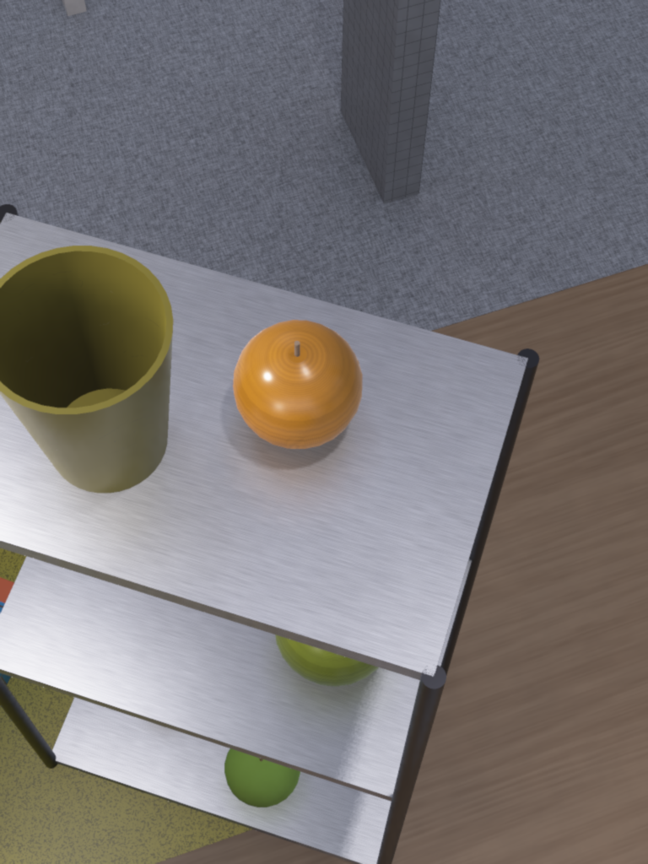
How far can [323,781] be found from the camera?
3.665 ft

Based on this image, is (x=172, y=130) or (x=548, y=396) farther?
(x=172, y=130)

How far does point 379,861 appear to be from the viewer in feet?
3.383

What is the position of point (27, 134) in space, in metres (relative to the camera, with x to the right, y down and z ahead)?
(-0.567, -0.569, 2.601)

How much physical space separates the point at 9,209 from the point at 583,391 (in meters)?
0.709

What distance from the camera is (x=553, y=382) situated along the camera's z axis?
130.2 centimetres

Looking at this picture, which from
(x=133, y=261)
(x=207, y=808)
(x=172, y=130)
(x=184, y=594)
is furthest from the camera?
(x=172, y=130)

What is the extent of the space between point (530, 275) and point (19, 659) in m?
1.728

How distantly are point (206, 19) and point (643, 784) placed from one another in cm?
202.2

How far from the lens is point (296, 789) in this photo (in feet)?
3.656

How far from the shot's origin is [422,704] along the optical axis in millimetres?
639

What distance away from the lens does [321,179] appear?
2.557m

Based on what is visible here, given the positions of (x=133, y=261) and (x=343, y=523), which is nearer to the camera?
(x=133, y=261)

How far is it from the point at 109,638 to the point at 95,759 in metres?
0.269

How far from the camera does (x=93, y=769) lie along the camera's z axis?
112.1 cm

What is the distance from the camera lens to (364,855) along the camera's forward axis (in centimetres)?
109.1

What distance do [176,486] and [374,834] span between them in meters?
0.545

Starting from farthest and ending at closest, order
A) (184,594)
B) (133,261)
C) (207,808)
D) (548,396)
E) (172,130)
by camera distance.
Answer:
(172,130) > (548,396) > (207,808) > (184,594) > (133,261)

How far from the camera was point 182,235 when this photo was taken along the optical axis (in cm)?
249.7

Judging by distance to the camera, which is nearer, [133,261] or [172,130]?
[133,261]

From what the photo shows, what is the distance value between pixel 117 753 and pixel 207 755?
7.5 cm

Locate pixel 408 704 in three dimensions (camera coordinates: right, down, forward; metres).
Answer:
(0.055, 0.176, 0.877)

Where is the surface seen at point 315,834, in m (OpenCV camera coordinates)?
(-0.007, 0.325, 1.098)
